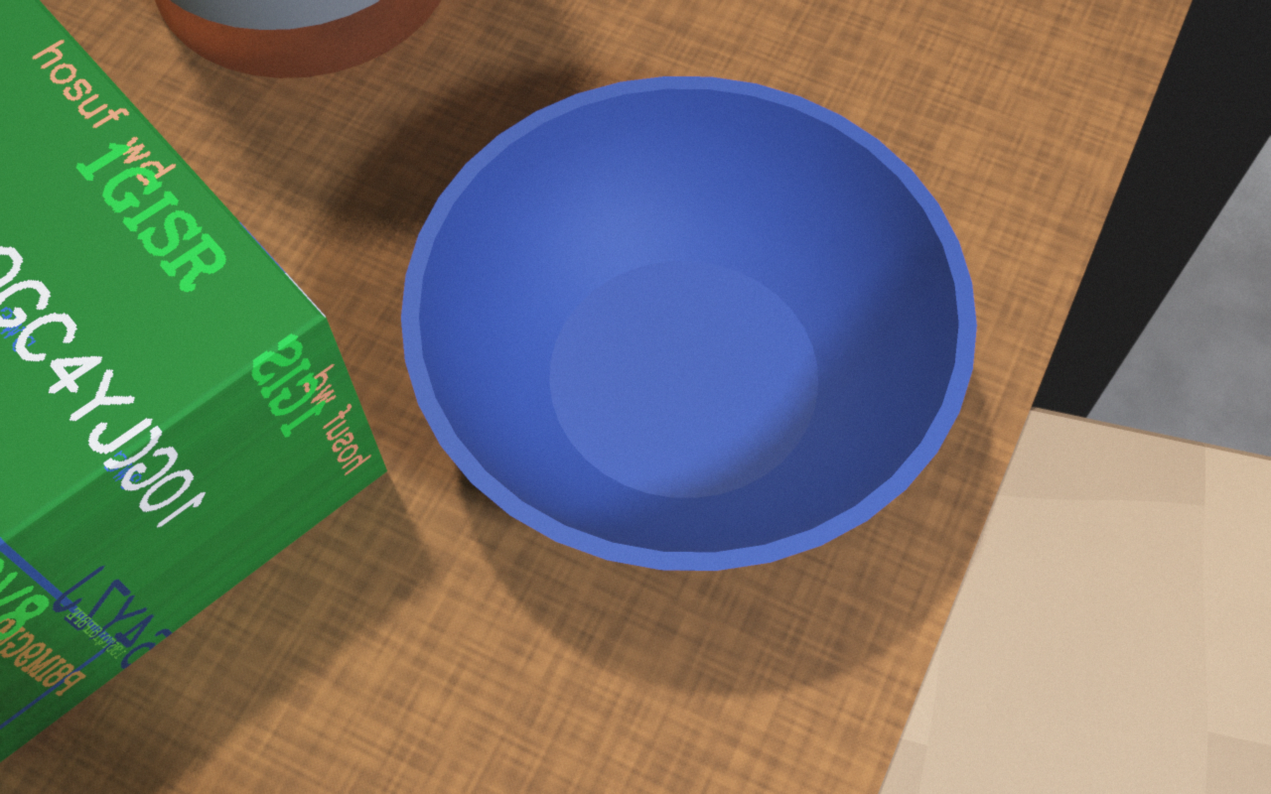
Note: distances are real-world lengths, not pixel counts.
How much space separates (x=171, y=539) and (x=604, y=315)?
0.295 ft

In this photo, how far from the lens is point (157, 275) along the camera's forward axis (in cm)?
20.5

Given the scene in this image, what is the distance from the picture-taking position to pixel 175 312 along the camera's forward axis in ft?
0.662

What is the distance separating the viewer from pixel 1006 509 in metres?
0.250

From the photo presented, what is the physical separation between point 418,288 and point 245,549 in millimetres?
53

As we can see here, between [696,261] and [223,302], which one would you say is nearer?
[223,302]

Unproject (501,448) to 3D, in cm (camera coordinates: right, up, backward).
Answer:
(-2.3, -0.9, -23.7)

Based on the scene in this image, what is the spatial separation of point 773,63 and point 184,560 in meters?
0.160

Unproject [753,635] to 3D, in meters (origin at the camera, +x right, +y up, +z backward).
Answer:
(0.020, -0.041, -0.238)

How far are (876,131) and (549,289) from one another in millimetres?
80

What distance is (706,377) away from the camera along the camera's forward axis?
0.841 feet

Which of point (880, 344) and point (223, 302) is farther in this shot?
point (880, 344)

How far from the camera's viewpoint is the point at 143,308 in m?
0.202

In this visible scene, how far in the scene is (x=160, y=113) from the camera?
29.0 cm

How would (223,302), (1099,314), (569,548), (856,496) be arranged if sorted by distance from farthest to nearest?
(1099,314) > (569,548) > (856,496) > (223,302)

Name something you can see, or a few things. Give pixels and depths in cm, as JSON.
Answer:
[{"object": "bowl", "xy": [688, 323], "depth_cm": 26.2}]

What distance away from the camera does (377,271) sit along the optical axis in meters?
0.272

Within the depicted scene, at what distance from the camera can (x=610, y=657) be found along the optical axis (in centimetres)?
23.6
